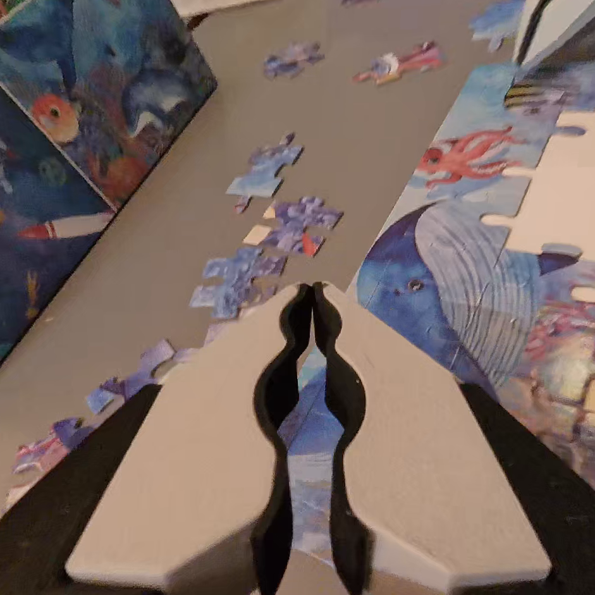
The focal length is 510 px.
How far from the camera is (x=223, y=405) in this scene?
91 mm

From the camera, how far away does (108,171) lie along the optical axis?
34.1cm

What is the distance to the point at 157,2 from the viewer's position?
0.38 meters

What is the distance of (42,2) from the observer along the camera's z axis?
31.2cm

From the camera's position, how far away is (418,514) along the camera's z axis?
0.07 m

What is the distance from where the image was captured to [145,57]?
0.37 meters

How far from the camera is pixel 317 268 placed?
10.10 inches

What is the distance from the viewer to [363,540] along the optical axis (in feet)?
0.22

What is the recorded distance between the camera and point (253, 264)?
0.893ft
